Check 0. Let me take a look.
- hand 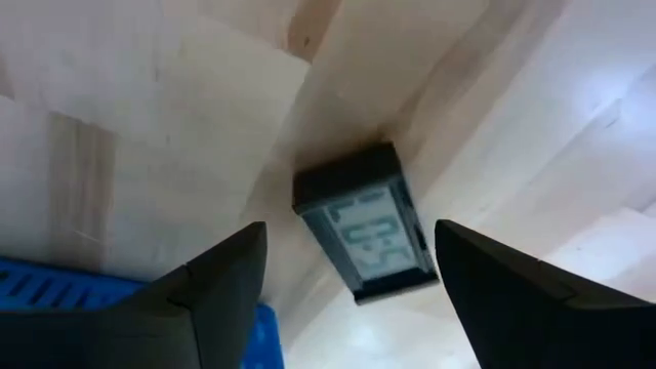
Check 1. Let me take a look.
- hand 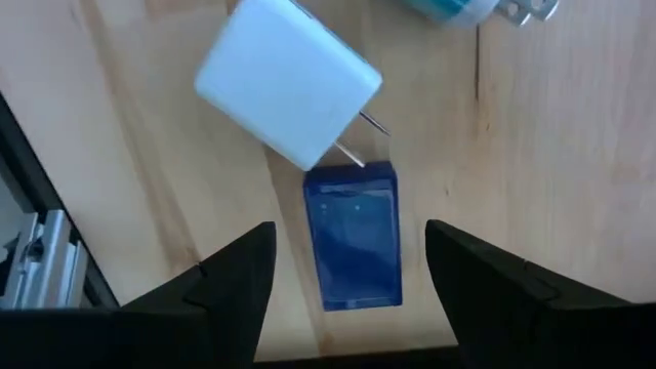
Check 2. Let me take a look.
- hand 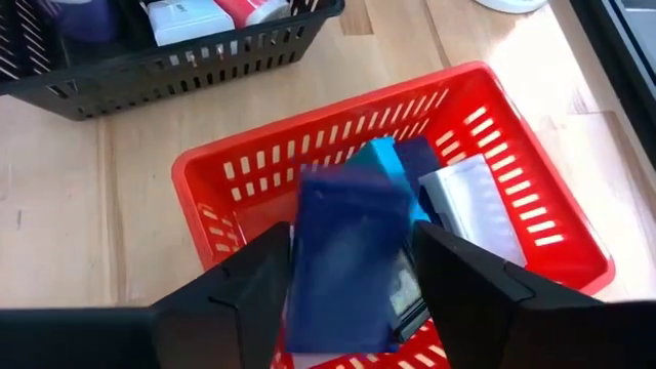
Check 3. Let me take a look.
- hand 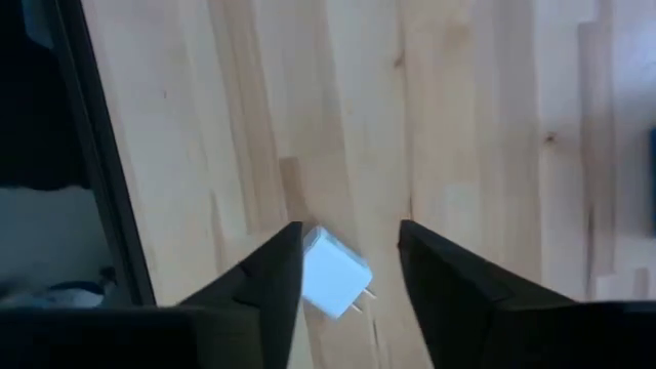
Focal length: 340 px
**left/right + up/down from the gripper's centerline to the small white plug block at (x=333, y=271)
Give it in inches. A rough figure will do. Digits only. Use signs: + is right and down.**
[+0, +3]

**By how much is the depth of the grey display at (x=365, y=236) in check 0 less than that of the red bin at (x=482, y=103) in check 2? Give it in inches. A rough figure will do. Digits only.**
2

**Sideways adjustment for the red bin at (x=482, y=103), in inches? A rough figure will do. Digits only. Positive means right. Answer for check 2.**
+3

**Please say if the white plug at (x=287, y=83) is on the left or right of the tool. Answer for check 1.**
left

